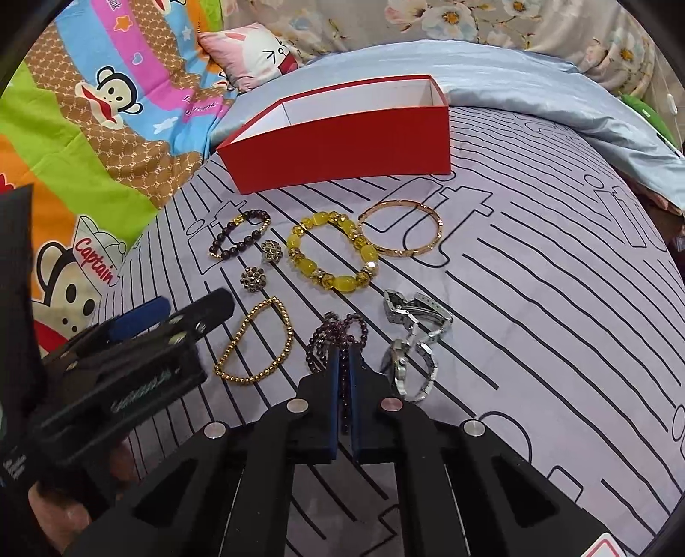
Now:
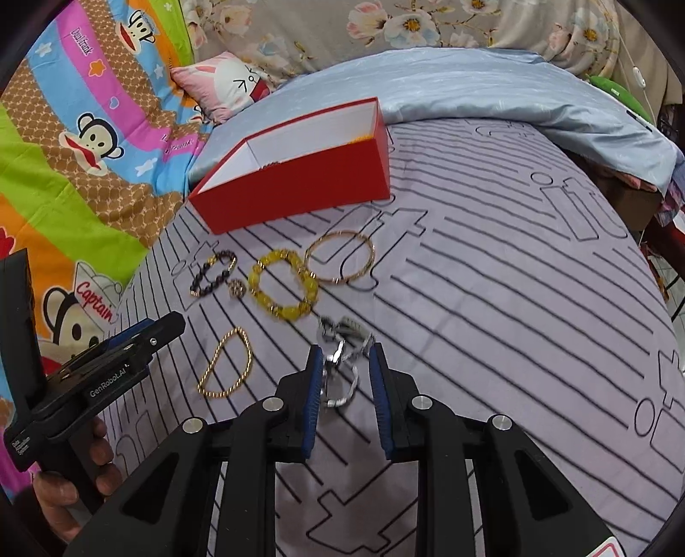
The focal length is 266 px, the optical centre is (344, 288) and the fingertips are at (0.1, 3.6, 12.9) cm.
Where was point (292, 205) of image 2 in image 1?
[338, 167]
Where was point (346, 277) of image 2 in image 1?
[412, 249]
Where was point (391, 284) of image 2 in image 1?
[464, 262]
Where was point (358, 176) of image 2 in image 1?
[420, 144]
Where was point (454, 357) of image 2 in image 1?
[536, 350]
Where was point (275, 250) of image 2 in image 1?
[319, 212]
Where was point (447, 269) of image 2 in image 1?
[521, 255]
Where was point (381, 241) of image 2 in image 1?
[448, 216]
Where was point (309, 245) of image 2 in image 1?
[362, 211]
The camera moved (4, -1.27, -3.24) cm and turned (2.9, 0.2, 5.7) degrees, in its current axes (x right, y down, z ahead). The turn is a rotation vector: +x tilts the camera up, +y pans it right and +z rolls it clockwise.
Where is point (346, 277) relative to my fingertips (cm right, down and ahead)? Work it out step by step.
In image 1: (412, 249)
Lens distortion: small
Corrected for the turn = (412, 249) rotated by (-2.9, -0.2, -5.7) degrees = (407, 256)
Disparity in x = 407 - 346 = 61 px
Pixels from centre = 407 - 344 = 63 px
Depth = (focal length * move right - pixels from centre * move ahead) / disparity = (266 * 4 - 63 * (-3.24)) / 61 = (1064 - (-204.12)) / 61 = 1268.12 / 61 = 20.8 cm
Right of the camera = (x - centre x) * depth / focal length = (346 - 344) * 20.8 / 266 = 0.2 cm
Down from the camera = (y - centre y) * depth / focal length = (277 - 288) * 20.8 / 266 = -0.9 cm
From the fingertips = (right, down, depth) - fingertips = (0.2, -0.9, 20.8) - (0.1, 3.6, 12.9) = (0.1, -4.5, 7.9) cm
Between the fingers? no
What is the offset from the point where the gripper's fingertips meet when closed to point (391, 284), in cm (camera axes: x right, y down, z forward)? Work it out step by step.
In image 1: (464, 262)
Lens distortion: too large to triangulate
Depth by eye ~ 18.9 cm
Right of the camera = (x - centre x) * depth / focal length = (391 - 344) * 18.9 / 266 = 3.3 cm
Down from the camera = (y - centre y) * depth / focal length = (284 - 288) * 18.9 / 266 = -0.3 cm
From the fingertips = (right, down, depth) - fingertips = (3.3, -0.3, 18.9) - (0.1, 3.6, 12.9) = (3.2, -3.9, 6.0) cm
Between the fingers? no
